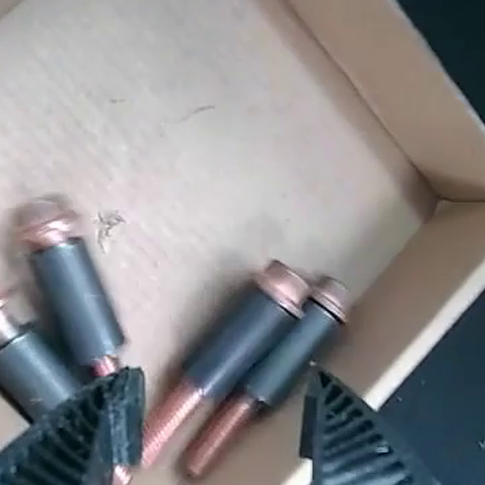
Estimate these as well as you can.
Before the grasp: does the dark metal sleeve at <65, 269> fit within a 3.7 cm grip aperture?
Yes.
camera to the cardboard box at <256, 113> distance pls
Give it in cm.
Approximately 19.9 cm.
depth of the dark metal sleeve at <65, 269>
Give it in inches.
Approximately 6.9 in.
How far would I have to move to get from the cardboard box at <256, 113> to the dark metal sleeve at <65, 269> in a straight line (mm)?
Approximately 80 mm.
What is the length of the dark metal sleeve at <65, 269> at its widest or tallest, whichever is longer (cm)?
Approximately 3.4 cm.
